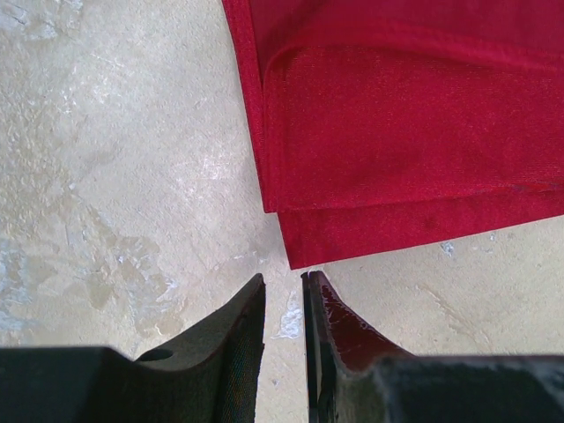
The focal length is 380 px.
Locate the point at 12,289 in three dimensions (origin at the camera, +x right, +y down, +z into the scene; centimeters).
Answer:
(-12.9, 3.8, 19.1)

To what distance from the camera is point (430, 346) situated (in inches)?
7.99

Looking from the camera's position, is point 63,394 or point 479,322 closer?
point 63,394

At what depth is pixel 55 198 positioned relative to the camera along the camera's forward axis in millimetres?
174

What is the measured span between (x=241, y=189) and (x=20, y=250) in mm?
107

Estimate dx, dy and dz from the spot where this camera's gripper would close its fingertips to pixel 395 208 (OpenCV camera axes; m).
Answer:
(0.046, -0.028, 0.015)

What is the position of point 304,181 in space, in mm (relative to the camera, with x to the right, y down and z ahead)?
(10, -13, 160)

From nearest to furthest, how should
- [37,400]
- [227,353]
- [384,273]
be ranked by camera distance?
[37,400] → [227,353] → [384,273]

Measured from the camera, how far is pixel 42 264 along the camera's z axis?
0.609 ft

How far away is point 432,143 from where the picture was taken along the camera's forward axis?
0.154m

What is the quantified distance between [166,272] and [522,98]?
17.4 cm

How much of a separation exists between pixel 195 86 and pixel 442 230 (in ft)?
0.409

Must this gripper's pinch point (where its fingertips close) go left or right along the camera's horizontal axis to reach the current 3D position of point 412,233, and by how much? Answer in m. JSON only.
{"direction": "right", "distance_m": 0.057}

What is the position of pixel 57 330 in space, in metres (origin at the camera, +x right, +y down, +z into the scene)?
(-0.114, 0.061, 0.199)

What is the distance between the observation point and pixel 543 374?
31 millimetres

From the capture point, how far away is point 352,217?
166 millimetres

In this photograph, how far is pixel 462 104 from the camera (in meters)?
0.148

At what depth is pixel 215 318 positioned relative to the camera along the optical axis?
0.100 meters

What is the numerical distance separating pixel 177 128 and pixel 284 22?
0.060 m

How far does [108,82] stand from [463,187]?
152 millimetres

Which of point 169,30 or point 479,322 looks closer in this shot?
point 169,30

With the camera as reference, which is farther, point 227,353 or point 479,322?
point 479,322

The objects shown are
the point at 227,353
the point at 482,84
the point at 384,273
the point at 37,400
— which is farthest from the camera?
the point at 384,273

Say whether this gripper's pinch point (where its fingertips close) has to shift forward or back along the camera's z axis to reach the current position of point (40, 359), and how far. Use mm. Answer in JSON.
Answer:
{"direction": "back", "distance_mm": 113}

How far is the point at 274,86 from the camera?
0.149 metres

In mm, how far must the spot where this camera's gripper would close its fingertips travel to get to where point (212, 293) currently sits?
59

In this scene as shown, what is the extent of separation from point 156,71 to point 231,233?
0.247ft
